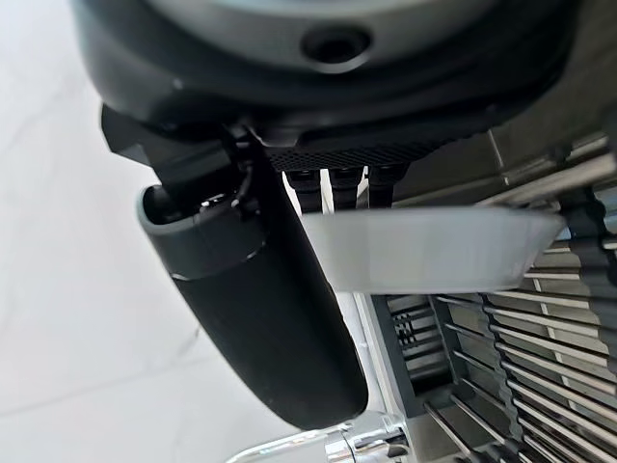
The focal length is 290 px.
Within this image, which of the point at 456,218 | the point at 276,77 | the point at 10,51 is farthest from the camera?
the point at 10,51

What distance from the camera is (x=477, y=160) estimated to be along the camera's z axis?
0.153 meters

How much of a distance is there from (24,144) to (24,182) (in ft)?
0.208

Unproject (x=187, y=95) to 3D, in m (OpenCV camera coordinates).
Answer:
(-0.019, -0.023, 0.046)

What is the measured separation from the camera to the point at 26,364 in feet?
1.545

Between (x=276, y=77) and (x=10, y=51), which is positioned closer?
(x=276, y=77)

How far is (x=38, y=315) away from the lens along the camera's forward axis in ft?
1.551

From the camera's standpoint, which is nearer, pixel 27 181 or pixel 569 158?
pixel 569 158

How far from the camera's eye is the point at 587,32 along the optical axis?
78 mm

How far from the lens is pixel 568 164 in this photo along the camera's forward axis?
0.109 meters

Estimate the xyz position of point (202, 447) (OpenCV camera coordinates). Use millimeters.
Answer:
(-170, 333, 477)

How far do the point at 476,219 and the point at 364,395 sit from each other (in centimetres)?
7.0

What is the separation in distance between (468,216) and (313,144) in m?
0.072

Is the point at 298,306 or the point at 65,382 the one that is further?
the point at 65,382

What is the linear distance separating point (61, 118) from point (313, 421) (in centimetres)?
61.2

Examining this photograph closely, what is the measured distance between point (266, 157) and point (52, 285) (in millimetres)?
587

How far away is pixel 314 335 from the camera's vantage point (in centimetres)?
6.4

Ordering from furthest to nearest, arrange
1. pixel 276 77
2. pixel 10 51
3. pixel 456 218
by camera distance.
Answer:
pixel 10 51, pixel 456 218, pixel 276 77

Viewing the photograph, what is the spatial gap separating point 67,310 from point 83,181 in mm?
210

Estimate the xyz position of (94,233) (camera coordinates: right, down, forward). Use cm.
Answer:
(-34.5, -1.5, 47.5)

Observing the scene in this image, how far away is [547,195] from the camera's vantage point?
0.122 meters

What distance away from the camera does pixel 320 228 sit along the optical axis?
11.9 cm

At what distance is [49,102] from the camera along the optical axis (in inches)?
18.40
